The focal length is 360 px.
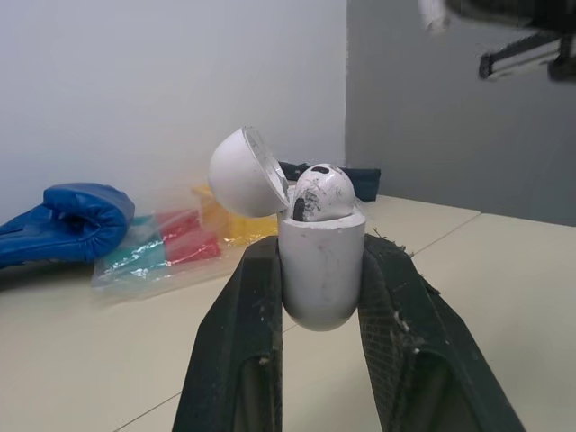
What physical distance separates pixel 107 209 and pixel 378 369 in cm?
44.1

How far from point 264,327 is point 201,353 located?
1.2 cm

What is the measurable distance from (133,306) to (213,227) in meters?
0.173

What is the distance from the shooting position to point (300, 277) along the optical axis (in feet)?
0.262

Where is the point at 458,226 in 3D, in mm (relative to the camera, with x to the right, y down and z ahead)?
(293, 18, 601)

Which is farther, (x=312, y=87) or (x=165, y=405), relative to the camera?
(x=312, y=87)

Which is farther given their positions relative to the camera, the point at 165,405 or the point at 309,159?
the point at 309,159

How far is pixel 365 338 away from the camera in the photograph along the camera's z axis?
80 mm

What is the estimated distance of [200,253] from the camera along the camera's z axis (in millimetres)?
463

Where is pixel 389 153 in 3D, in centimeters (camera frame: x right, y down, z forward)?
(25.4, -15.7, 88.3)

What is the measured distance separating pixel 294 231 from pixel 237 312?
0.022 metres

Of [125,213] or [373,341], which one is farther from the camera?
[125,213]

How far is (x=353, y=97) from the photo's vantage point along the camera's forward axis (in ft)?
3.017

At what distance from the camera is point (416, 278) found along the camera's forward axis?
0.229 ft

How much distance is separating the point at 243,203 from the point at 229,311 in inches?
1.02

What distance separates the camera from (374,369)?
0.073 metres

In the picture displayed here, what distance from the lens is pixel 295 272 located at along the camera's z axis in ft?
0.263

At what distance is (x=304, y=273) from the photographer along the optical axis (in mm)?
79

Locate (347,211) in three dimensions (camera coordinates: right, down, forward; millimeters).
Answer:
(14, -1, 81)

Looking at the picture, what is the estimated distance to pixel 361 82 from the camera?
0.892 m

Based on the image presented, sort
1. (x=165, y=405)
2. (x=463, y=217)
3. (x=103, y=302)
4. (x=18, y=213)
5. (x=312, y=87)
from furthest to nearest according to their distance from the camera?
(x=312, y=87) → (x=463, y=217) → (x=18, y=213) → (x=103, y=302) → (x=165, y=405)

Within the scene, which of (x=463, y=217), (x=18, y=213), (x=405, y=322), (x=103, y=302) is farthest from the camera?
(x=463, y=217)

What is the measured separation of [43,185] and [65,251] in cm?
15.1
